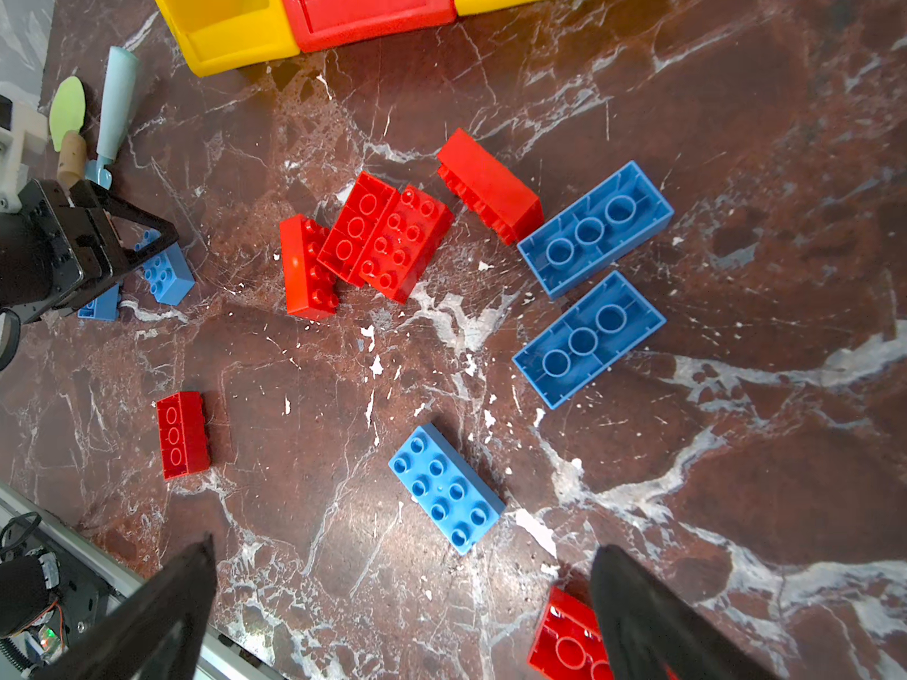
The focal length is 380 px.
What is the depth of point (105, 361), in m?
0.410
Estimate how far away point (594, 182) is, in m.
0.214
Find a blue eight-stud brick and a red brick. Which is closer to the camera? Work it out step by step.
Blue eight-stud brick: at (446, 488), depth ≈ 21.7 cm
Red brick: at (568, 641), depth ≈ 18.5 cm
Depths: 18.5 < 21.7
Closer: red brick
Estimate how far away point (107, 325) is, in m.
0.412
